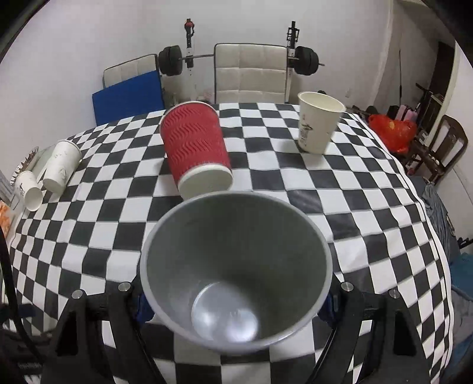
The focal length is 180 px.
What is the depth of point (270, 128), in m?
0.311
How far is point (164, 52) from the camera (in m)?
1.096
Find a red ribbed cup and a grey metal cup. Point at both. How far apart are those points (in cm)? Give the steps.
Red ribbed cup: at (197, 151), depth ~ 17.5 cm
Grey metal cup: at (236, 266), depth ~ 12.8 cm
Gap in the image plane ~ 10.5 cm
Depth gap = 17.5 - 12.8 = 4.7 cm
Total distance = sqrt(gap in the image plane**2 + depth gap**2) = sqrt(10.5**2 + 4.7**2) = 11.5 cm
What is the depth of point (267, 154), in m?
0.264
